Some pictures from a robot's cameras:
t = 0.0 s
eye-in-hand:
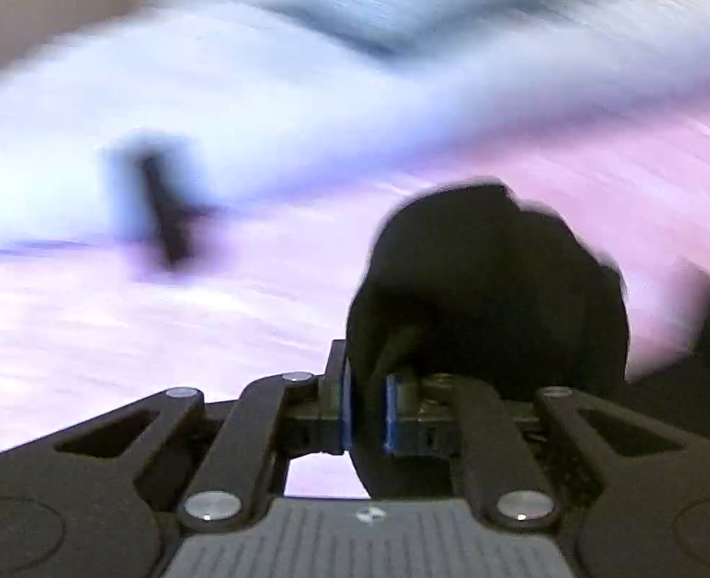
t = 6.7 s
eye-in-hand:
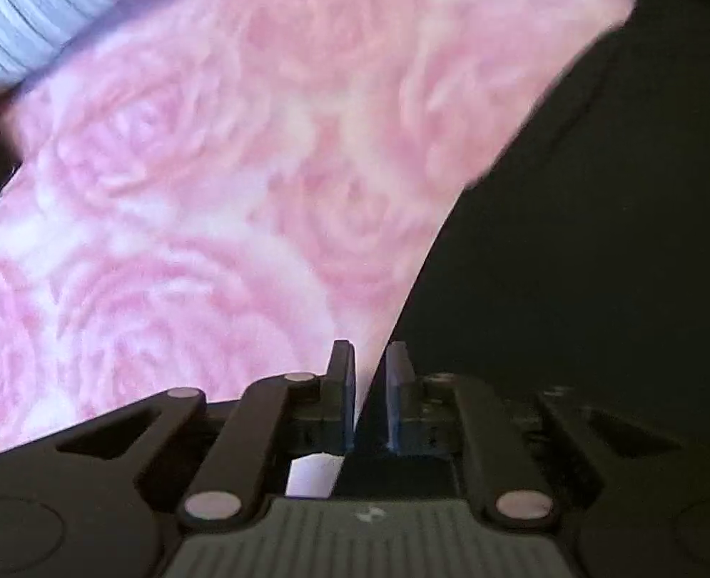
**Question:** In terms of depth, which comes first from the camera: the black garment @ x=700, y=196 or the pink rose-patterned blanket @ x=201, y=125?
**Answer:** The black garment, by the look of it.

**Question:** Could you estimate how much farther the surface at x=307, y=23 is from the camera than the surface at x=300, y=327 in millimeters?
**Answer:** Close to 49mm.

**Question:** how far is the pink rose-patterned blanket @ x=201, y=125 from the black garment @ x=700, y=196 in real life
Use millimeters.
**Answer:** I get 216mm.

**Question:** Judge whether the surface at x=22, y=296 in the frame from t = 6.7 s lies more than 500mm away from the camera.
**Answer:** No.

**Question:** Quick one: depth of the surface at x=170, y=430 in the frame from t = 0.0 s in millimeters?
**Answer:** 83mm from the camera.

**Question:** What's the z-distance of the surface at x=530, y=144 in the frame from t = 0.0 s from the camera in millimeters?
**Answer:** Depth: 555mm.

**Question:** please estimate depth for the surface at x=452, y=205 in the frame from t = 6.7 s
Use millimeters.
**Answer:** 190mm from the camera.

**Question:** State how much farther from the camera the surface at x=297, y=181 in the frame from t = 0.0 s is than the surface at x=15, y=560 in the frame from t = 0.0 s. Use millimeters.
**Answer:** I'd say 503mm.

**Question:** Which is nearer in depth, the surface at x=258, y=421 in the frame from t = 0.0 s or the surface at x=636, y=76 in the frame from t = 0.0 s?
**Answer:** The surface at x=258, y=421 in the frame from t = 0.0 s is in front.

